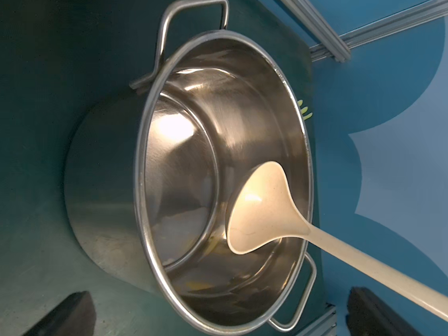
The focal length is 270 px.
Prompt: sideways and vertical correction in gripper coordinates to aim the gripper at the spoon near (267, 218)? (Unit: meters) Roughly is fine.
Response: Move the gripper 0.05 meters right and 0.11 meters down.

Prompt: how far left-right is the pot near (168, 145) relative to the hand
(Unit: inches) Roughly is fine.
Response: Looks like 3 inches left.

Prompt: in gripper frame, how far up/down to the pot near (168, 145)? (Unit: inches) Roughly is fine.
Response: The TCP, moving up or down in the gripper frame to center on the pot near (168, 145), needs to go 4 inches down.

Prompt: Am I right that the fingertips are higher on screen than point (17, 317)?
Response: Yes.

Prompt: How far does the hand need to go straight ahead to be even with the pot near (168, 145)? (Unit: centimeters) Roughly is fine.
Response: Looks like 28 centimeters.

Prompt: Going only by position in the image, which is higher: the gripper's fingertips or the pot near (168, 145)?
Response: The pot near (168, 145) is higher in the image.

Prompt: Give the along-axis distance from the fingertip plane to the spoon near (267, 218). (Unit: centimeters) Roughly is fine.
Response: Estimated 14 centimeters.

